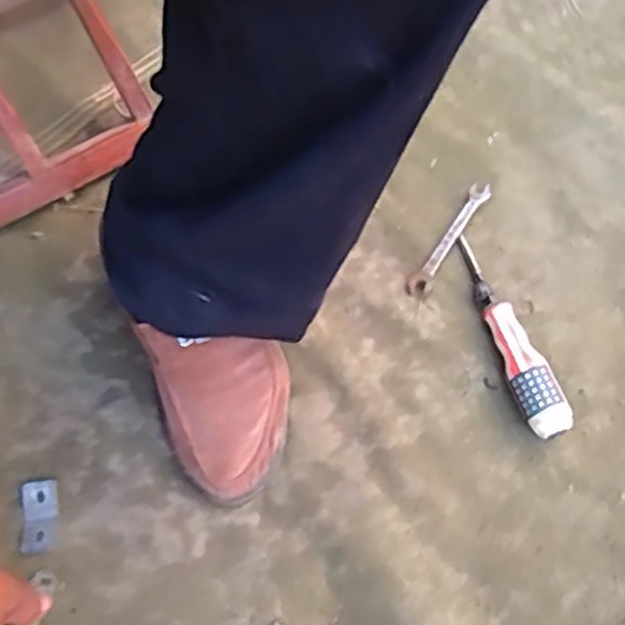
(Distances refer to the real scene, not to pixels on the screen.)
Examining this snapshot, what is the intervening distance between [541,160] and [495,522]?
325 mm

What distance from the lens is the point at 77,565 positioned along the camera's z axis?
564 mm

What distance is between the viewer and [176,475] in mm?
578

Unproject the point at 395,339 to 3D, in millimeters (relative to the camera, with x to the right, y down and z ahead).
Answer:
(68, 22, 608)

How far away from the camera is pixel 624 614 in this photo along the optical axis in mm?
518

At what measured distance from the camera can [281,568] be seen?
21.55 inches

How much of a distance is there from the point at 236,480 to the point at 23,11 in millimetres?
547

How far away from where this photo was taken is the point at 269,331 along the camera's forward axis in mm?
540

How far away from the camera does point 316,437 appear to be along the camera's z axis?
1.903 feet

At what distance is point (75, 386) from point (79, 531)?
4.42 inches

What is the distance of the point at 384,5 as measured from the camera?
0.292 m

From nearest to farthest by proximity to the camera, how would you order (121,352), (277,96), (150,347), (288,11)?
1. (288,11)
2. (277,96)
3. (150,347)
4. (121,352)

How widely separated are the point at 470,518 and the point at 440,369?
118 millimetres

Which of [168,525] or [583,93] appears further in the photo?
[583,93]

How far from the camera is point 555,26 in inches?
28.68

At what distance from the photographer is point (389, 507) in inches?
21.87

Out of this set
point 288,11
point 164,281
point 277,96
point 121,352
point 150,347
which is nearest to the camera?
point 288,11

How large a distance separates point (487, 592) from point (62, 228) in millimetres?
463

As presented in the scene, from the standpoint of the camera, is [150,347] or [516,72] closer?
[150,347]

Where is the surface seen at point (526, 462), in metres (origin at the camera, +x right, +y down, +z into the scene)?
(0.165, 0.116, 0.567)

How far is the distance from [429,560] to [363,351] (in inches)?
6.61

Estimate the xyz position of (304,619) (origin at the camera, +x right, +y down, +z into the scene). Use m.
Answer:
(-0.005, 0.218, 0.533)

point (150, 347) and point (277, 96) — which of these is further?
point (150, 347)
